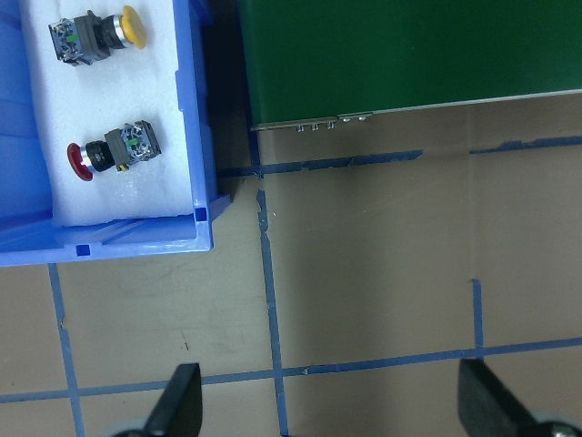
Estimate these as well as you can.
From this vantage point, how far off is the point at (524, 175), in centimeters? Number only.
47.3
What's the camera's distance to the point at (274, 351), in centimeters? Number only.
48.9
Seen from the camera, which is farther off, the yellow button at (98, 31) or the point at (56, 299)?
point at (56, 299)
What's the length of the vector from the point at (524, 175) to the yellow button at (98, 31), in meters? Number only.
0.465
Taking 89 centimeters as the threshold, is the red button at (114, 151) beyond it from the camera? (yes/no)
No
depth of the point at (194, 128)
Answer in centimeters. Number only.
32.3
